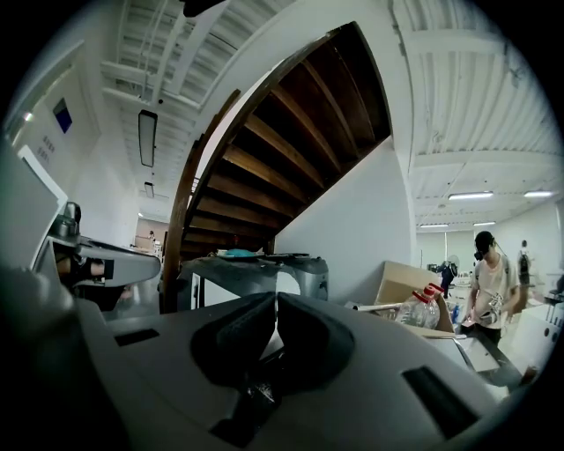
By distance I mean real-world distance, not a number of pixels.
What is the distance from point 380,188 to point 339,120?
0.820 metres

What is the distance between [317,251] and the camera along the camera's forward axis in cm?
156.7

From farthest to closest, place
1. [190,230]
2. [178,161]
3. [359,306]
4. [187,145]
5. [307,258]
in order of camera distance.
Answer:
[178,161] > [187,145] > [190,230] > [307,258] > [359,306]

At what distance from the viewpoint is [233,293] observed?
449mm

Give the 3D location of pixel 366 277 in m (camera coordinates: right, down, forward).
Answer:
(0.903, 0.504, 1.186)

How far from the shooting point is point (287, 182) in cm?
135.7

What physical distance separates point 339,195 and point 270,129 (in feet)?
3.413

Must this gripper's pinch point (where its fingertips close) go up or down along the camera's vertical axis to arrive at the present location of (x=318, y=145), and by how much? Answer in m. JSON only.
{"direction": "up", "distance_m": 0.781}

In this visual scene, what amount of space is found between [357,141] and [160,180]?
381.1cm

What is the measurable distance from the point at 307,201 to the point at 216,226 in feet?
3.811

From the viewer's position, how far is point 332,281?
139.2cm

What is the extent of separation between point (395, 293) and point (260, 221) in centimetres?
158.1

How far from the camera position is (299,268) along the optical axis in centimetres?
106.5

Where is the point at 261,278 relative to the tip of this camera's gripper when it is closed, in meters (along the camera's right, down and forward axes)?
(-0.063, 0.149, 0.404)

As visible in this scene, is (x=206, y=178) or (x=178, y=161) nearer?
(x=206, y=178)

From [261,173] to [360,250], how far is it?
125.2 centimetres

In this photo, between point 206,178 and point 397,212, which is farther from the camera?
point 397,212

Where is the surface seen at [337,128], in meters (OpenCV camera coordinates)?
(0.514, -0.883, 0.953)

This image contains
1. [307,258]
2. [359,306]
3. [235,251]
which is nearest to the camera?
[359,306]

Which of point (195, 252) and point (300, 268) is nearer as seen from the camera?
point (300, 268)

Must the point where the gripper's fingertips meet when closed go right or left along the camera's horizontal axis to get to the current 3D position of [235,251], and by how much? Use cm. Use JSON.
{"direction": "left", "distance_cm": 28.3}

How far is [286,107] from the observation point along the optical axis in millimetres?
699

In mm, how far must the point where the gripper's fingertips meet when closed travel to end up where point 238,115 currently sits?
1031

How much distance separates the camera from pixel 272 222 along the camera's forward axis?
180.7 centimetres

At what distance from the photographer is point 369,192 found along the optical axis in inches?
49.59

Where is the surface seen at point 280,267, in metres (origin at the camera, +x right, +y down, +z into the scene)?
(0.009, 0.182, 0.606)

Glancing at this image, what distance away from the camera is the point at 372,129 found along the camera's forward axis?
1.000m
